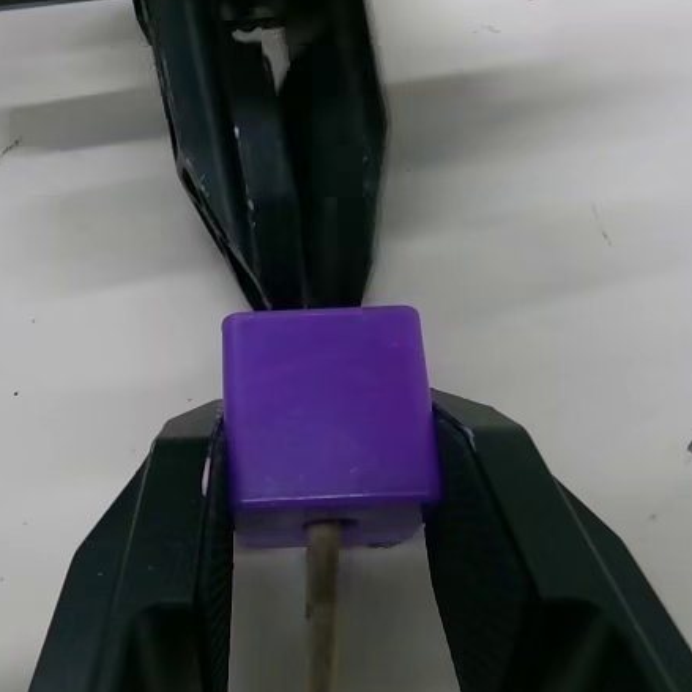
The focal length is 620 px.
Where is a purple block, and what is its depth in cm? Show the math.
Position in the image: (328, 410)
Edges: (325, 311), (334, 519)
Size in the image = √((334 − 325)² + (519 − 311)²) = 208 px
Actual size ≈ 2.8 cm
Distance = focal length × actual size ÷ size in the image = 620 × 2.8 ÷ 208 = 8.3 cm
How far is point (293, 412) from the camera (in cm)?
8.1
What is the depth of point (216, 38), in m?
0.098
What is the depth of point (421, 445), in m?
0.080
